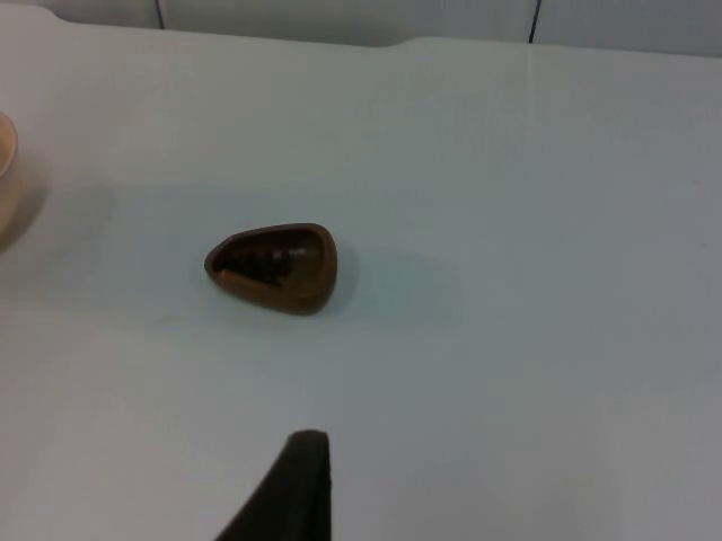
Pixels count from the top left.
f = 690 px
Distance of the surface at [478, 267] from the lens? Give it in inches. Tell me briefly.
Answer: Seen from the camera, the surface at [478, 267] lies at a depth of 20.5in.
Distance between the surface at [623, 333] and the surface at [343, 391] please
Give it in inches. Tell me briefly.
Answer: The Euclidean distance from the surface at [623, 333] to the surface at [343, 391] measures 7.9in.
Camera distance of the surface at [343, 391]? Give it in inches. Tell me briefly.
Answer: In this image, the depth of the surface at [343, 391] is roughly 17.6in.
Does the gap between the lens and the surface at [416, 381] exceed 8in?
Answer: Yep.
